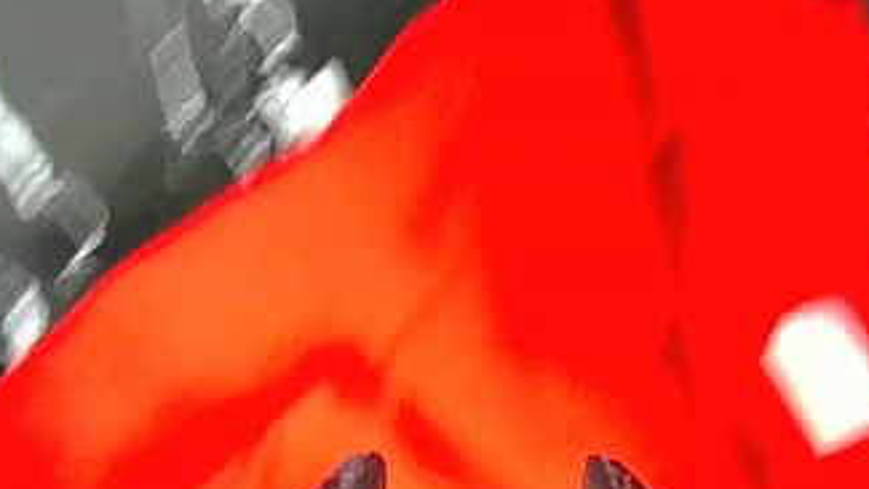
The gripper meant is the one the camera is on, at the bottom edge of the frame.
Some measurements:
Is my end effector aligned on the red cloth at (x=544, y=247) inside 2.1 centimeters? Yes or no?

No

How much farther forward along the gripper's axis is the red cloth than the fingertips?

Approx. 9.5 centimeters

How far ahead of the fingertips is the small white tag at (x=822, y=362), measured along the gripper's pointing direction?

Approx. 6.6 centimeters

State the lateral offset of the small white tag at (x=822, y=362) with respect to the gripper tips.

Right: 7.6 centimeters

